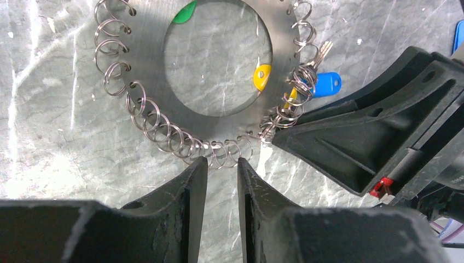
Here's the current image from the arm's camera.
What depth would a depth sensor at the camera report for the green-tagged key near 183,16? Tell me briefly. Answer: Its depth is about 16.2 centimeters.
For alignment with the green-tagged key near 183,16, what lateral step should the arm take? Tell me briefly. Answer: Should be 2.8 centimeters to the left.
